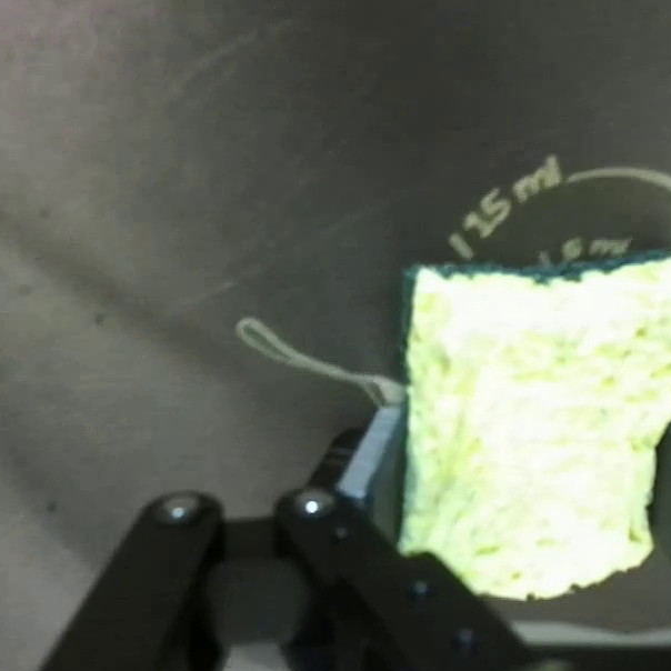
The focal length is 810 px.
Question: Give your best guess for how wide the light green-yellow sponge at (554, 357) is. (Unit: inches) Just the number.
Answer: 1.9

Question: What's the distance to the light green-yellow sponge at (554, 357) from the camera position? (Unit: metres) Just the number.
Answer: 0.137

